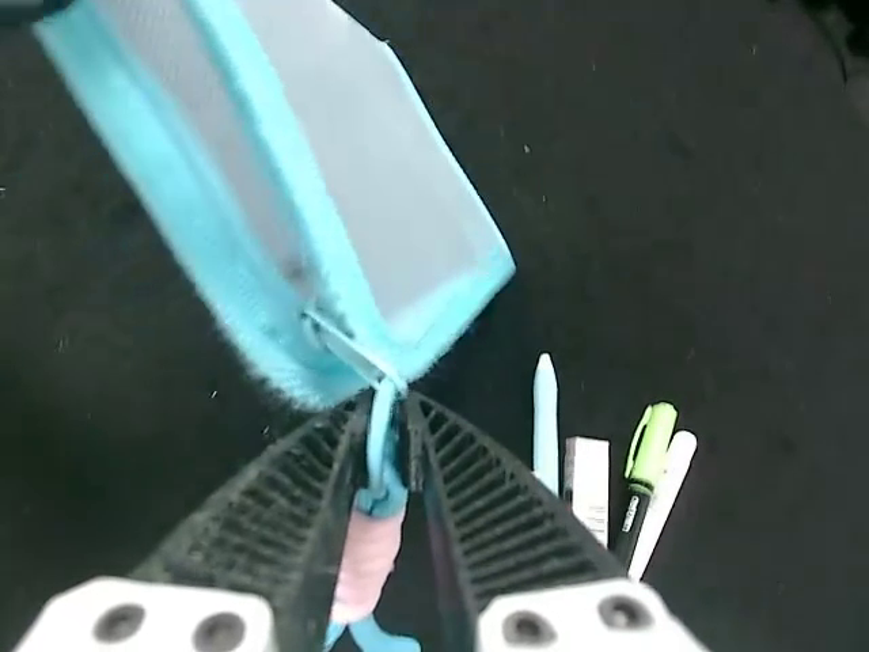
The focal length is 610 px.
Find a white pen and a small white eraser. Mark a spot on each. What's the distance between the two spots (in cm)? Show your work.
White pen: at (670, 497), depth ~ 30.0 cm
Small white eraser: at (587, 482), depth ~ 29.1 cm
Gap across the image ~ 4.3 cm
Depth gap = 30.0 - 29.1 = 0.9 cm
Distance = sqrt(gap across the image**2 + depth gap**2) = sqrt(4.3**2 + 0.9**2) = 4.4 cm
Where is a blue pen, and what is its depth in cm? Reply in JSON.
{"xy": [547, 420], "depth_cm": 29.8}
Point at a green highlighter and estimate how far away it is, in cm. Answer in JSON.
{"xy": [649, 454], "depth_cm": 29.9}
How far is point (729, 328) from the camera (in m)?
0.333
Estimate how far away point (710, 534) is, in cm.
30.5
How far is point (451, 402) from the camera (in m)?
0.292
